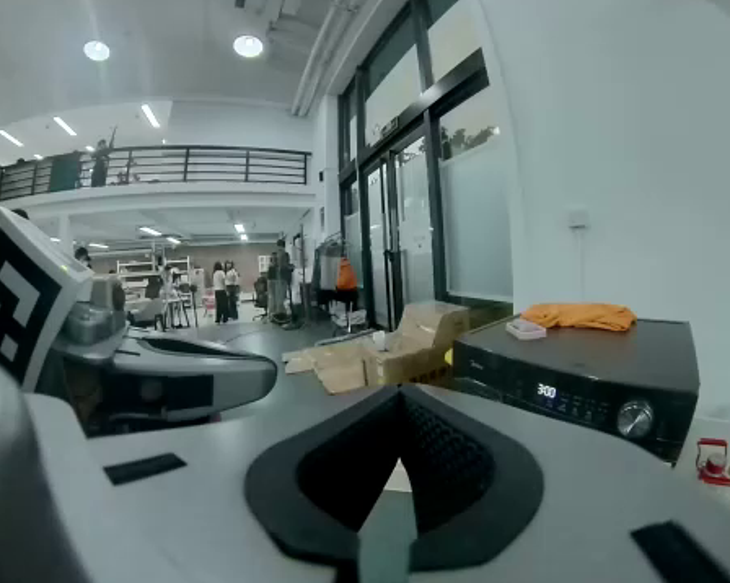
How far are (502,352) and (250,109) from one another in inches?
234.37

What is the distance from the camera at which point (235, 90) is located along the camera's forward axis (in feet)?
12.615

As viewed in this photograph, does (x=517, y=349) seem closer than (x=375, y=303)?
Yes

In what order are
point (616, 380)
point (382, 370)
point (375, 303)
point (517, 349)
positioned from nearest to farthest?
point (616, 380), point (517, 349), point (382, 370), point (375, 303)

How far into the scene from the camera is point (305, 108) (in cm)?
441.5

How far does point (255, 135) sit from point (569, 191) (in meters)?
5.380

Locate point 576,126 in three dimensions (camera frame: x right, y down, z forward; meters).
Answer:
(0.974, -0.764, 0.743)

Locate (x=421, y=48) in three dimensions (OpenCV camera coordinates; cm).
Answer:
(52.5, -263.4, 188.0)

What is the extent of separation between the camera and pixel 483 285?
184.4cm

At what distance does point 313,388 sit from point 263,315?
11.909 feet

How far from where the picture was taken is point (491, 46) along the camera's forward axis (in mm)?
983

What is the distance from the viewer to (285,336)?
3.790 meters

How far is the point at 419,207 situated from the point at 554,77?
5.681 feet

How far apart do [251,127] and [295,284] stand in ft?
10.867

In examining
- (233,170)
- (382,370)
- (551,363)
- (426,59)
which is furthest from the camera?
(233,170)

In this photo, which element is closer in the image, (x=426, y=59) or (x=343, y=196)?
(x=426, y=59)

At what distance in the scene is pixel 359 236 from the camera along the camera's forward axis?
147.90 inches

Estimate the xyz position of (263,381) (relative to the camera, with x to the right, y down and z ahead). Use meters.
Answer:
(-0.073, 0.065, 0.171)

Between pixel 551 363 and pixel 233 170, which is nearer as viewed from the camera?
pixel 551 363

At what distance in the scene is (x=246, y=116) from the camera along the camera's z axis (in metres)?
4.148

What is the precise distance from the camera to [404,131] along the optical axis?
7.826ft

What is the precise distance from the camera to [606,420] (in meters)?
0.302

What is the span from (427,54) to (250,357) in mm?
3159
